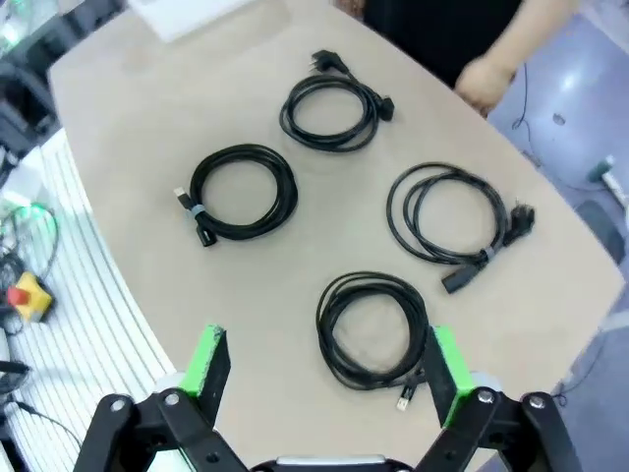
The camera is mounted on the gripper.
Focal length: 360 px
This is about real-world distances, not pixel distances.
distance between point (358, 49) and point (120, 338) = 691 millimetres.
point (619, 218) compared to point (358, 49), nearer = Point (358, 49).
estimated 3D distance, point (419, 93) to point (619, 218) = 1605 millimetres.
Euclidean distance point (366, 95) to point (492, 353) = 417 millimetres.
